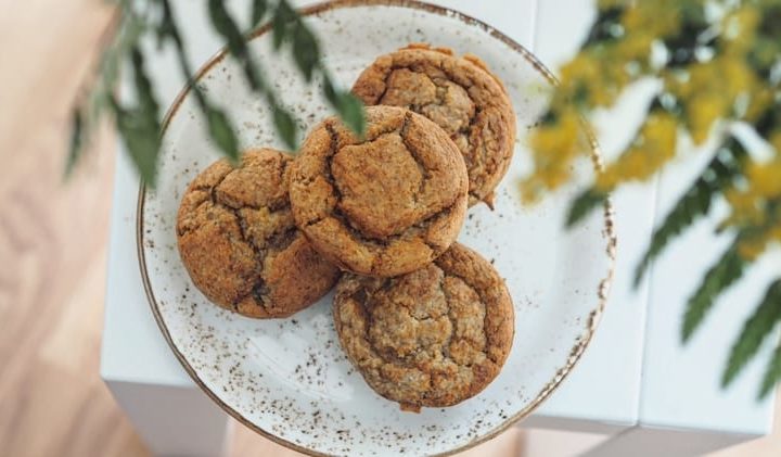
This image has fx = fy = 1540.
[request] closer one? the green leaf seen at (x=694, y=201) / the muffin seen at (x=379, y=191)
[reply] The green leaf
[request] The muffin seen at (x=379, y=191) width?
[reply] 6.9cm
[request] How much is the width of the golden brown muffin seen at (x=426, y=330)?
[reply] 7.2cm
